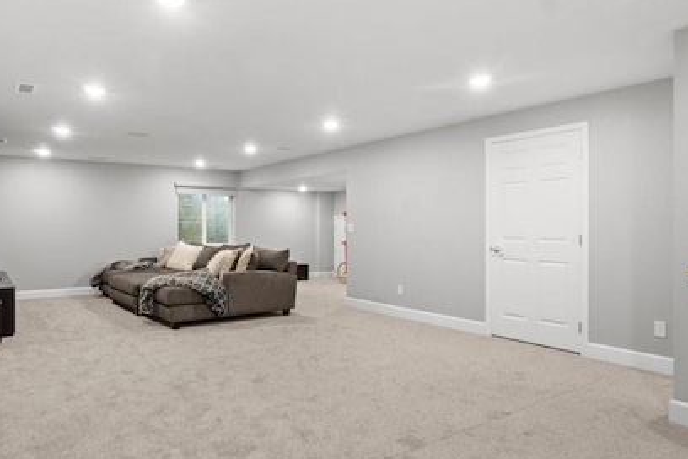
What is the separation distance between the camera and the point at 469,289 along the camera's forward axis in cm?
569

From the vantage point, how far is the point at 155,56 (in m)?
3.44

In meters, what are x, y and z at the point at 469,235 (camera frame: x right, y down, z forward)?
(1.36, 0.07, 5.70)

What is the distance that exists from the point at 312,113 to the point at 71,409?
11.5 ft

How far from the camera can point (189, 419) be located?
2.95m

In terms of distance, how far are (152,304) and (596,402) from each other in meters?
4.71

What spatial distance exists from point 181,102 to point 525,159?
11.2ft

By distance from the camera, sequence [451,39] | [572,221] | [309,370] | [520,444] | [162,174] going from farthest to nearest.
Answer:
1. [162,174]
2. [572,221]
3. [309,370]
4. [451,39]
5. [520,444]

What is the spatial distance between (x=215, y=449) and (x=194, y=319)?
334 centimetres

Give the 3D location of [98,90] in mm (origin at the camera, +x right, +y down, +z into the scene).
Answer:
(-2125, -1200, 4224)

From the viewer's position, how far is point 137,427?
2797mm

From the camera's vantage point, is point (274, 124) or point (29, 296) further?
point (29, 296)

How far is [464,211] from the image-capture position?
5750mm

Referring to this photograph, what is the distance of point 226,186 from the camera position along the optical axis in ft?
33.1

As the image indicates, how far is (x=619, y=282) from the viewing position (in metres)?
4.49

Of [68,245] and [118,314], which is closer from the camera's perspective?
[118,314]

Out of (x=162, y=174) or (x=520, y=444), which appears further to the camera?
(x=162, y=174)

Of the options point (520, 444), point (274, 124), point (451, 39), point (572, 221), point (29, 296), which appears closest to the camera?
point (520, 444)

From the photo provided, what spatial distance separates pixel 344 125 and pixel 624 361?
3575mm

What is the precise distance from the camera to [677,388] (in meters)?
3.16

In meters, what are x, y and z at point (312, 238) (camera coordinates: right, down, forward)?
(-0.74, 0.21, 11.41)

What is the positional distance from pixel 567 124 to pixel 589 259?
125 centimetres

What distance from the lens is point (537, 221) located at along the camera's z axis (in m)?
5.09
